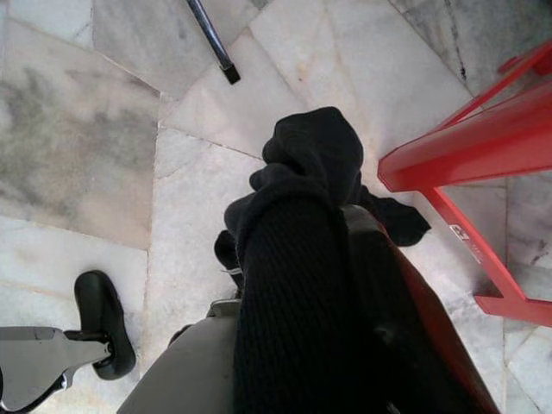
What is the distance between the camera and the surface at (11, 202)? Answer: approx. 65.9 centimeters
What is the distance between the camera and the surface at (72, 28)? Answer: approx. 66.7 centimeters
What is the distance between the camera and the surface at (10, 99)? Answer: approx. 66.8 centimeters
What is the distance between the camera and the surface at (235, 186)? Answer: approx. 64.7 centimeters
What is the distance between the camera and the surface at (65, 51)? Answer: approx. 66.6 centimeters
